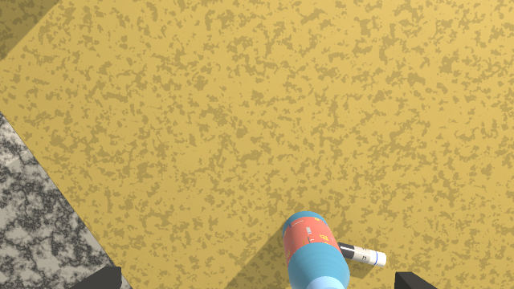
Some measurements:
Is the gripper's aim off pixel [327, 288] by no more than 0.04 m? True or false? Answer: False.
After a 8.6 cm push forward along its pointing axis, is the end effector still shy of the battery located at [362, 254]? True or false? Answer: True.
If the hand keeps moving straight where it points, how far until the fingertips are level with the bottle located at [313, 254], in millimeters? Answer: 142 mm.
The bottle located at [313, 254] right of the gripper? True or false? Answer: True.
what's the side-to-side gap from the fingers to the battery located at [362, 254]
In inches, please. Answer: 4.2 in to the right.
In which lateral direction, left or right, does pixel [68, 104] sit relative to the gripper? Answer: Left.
